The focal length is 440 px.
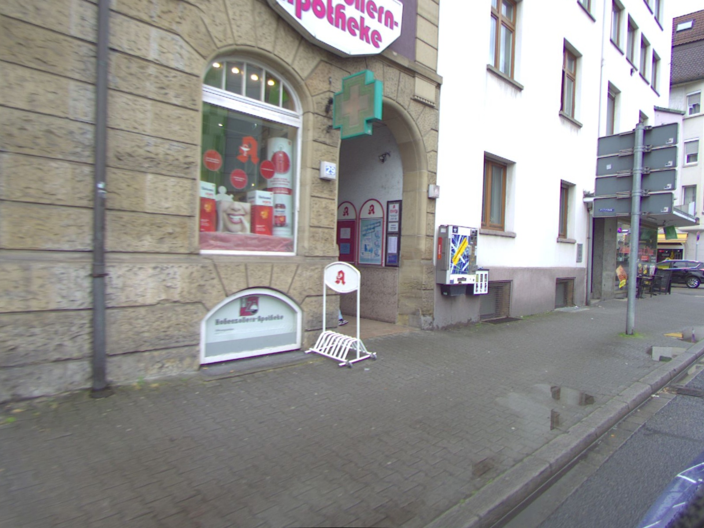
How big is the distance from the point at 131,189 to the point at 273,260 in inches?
73.1

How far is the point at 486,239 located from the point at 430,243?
2.00m

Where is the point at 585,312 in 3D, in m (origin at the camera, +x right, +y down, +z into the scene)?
(6.02, 1.20, 11.43)

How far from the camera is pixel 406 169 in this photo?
8051 millimetres

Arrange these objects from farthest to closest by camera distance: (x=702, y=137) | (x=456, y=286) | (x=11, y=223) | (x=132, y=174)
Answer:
(x=702, y=137) → (x=456, y=286) → (x=132, y=174) → (x=11, y=223)

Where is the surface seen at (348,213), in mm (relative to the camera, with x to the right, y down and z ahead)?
(-82, -1030, 9171)

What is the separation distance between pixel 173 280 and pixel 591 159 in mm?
13005

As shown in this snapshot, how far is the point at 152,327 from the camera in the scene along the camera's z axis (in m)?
4.51

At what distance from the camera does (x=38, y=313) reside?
12.6ft

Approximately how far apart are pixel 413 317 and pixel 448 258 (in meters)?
1.20

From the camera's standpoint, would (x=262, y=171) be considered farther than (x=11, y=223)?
Yes

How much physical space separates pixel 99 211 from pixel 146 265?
2.27 ft

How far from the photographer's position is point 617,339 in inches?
313

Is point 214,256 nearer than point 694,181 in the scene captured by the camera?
Yes

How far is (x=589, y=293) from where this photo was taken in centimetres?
1352

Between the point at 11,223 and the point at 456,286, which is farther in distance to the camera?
the point at 456,286

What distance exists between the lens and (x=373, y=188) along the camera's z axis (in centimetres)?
874

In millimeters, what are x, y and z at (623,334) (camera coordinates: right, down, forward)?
(5295, 1313, 8690)

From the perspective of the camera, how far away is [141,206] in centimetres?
442

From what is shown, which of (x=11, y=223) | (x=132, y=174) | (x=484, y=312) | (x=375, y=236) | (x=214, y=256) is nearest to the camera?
(x=11, y=223)

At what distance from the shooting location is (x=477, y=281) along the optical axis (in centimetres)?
867

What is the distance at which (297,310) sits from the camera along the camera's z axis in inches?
234

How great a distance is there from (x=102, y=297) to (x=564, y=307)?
1134cm
